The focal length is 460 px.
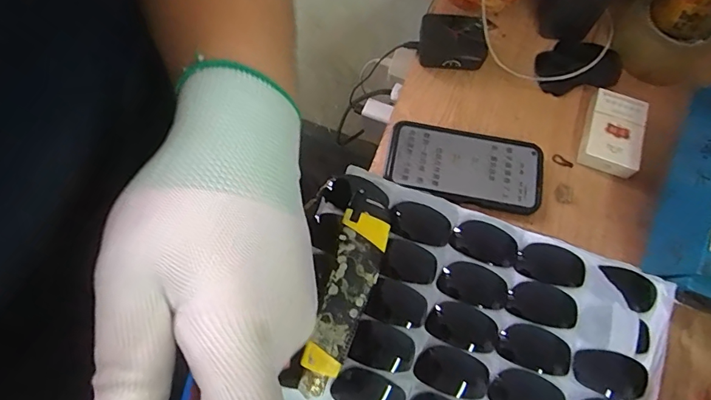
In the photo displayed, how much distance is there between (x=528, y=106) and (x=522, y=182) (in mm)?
104

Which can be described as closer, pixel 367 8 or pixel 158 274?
pixel 158 274

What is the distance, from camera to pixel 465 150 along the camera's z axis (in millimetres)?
490

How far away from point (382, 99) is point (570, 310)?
373mm

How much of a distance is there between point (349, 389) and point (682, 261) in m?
0.305

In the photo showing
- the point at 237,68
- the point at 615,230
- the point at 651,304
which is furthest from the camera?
the point at 615,230

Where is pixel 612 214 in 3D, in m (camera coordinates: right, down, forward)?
(0.272, 0.015, 0.483)

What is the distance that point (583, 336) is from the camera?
361 mm

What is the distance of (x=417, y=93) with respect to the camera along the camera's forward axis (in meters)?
0.529

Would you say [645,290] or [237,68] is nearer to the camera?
[237,68]

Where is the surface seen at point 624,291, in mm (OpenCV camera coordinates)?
(220, 75, 372)

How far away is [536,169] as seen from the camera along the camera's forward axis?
19.26 inches

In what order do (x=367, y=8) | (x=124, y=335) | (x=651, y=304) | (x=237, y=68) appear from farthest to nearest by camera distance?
(x=367, y=8)
(x=651, y=304)
(x=237, y=68)
(x=124, y=335)

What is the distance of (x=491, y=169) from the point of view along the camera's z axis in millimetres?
485

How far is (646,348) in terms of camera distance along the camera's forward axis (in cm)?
35.8

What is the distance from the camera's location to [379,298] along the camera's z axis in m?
0.380

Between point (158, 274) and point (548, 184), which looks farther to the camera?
point (548, 184)

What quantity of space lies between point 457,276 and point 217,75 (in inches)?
11.02

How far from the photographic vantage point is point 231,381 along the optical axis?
14.0 centimetres

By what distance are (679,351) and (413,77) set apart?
0.395 meters

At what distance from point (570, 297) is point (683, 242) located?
125mm

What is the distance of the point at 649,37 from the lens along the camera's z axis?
1.653 feet

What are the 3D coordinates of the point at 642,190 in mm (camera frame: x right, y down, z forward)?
(309, -10, 490)
